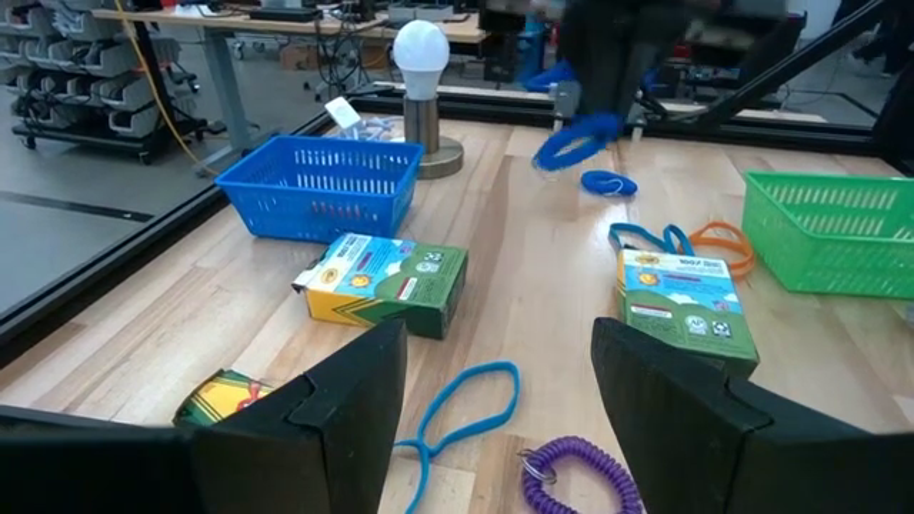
- Sideways distance, fingertips to the blue bin at (340,199), in centimeters?
= left by 10.4
- Horizontal alignment with the box at (379,279) requires moving which way, left or right?
= left
